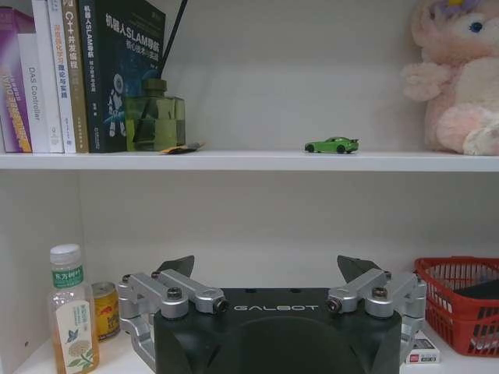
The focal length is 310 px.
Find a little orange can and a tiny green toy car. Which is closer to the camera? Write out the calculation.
Little orange can: pixel (104, 308), depth ≈ 55.4 cm
Tiny green toy car: pixel (332, 145), depth ≈ 46.1 cm
Comparison: 46.1 < 55.4
Closer to the camera: tiny green toy car
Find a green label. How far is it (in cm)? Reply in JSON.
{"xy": [68, 276], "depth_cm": 45.4}
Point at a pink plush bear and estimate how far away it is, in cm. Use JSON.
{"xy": [456, 78], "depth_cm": 50.4}
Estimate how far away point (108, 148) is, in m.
0.46
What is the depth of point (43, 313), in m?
0.55
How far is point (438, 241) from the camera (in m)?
0.66
